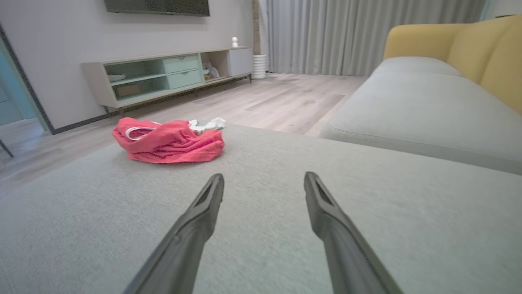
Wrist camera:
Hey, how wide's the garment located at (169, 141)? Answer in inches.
2.9
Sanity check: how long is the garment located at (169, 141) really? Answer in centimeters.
19.7
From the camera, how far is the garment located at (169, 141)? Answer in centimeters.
35.6
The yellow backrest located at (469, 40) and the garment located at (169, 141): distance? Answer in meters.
2.173
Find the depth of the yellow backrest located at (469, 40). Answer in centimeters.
139.2
